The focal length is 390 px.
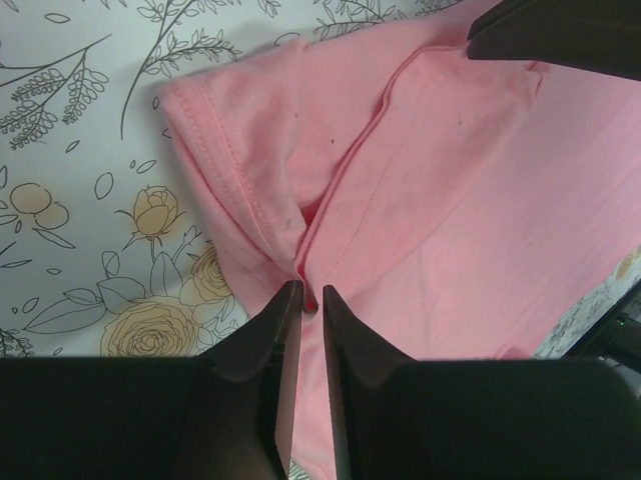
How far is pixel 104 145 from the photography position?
0.129 meters

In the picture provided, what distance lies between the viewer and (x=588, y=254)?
39.9 centimetres

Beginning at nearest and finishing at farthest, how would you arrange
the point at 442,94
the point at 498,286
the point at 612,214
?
1. the point at 442,94
2. the point at 498,286
3. the point at 612,214

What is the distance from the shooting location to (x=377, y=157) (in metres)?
0.170

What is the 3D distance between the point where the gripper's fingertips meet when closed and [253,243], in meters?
0.028

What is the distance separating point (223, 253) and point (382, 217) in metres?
0.069

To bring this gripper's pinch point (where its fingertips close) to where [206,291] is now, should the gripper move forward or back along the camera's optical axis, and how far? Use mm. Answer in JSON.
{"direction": "forward", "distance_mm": 20}

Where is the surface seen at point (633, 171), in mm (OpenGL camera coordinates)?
(320, 72, -387)

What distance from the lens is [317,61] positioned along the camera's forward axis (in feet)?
0.473

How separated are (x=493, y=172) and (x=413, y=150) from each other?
9.9cm

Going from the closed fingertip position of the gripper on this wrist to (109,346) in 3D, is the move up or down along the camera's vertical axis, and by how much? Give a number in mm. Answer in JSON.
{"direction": "down", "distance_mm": 23}

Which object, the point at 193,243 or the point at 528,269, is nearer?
the point at 193,243

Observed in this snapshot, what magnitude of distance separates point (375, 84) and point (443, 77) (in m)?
0.045

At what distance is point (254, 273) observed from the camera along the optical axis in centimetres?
16.4

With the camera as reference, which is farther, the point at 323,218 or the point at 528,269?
the point at 528,269

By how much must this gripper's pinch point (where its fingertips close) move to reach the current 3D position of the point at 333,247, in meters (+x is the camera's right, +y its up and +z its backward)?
(0.010, 0.016, -0.009)

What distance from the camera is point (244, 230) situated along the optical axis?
143mm

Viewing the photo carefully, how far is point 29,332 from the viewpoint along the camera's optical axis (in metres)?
0.136

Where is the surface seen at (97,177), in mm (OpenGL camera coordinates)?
(-72, 22, -131)

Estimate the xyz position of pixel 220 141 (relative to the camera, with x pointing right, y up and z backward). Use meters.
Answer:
(-0.029, 0.032, -0.123)

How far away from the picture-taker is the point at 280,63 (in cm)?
12.8

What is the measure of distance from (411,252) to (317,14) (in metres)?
0.109

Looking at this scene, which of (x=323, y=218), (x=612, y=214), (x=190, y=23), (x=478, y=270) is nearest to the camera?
(x=190, y=23)

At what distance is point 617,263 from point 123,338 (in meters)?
0.537

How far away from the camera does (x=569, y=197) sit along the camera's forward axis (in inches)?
12.90

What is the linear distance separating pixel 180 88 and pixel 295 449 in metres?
0.201

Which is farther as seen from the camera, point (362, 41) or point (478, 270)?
point (478, 270)
